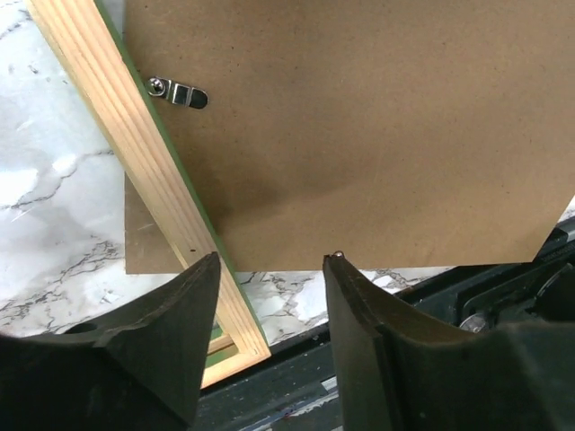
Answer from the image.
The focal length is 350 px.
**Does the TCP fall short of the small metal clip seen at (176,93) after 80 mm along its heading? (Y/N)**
N

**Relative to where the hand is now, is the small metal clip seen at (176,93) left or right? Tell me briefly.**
Left, I think.

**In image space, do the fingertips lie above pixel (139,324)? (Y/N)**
Y.

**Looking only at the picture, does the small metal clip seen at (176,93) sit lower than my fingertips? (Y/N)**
N.

